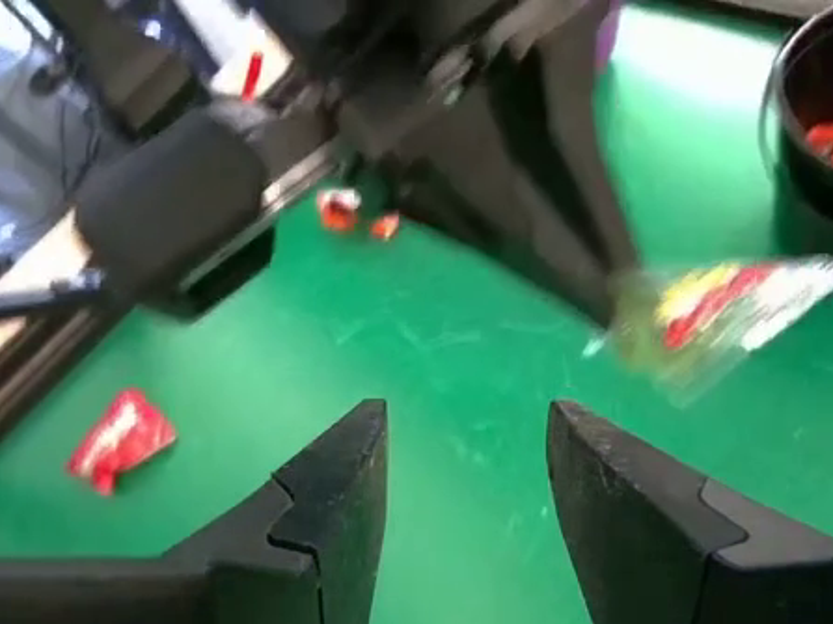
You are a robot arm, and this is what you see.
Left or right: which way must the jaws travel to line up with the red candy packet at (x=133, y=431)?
left
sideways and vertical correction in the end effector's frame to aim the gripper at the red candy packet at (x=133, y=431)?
0.235m left, 0.178m down
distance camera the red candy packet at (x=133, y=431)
0.463m
